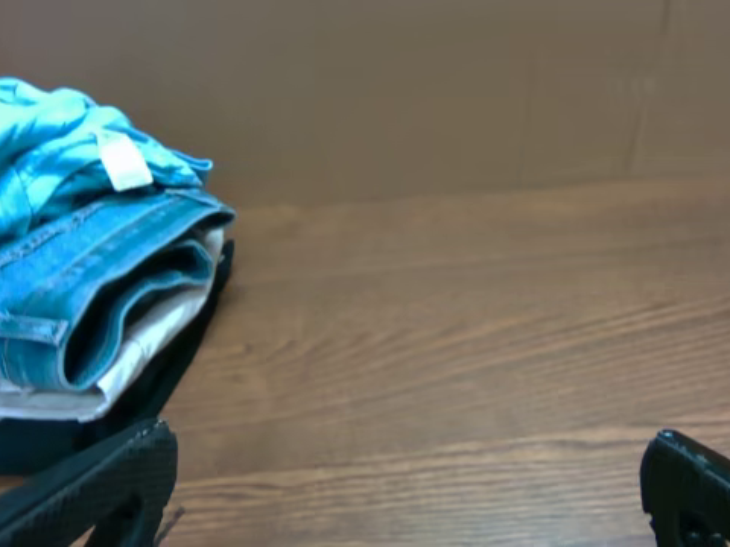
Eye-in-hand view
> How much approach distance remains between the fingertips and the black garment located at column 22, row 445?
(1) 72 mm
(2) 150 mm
2
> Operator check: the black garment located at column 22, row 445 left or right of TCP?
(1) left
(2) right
1
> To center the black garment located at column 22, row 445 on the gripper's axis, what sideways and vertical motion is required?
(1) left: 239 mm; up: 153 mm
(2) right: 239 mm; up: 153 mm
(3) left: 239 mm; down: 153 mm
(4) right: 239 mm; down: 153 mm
3
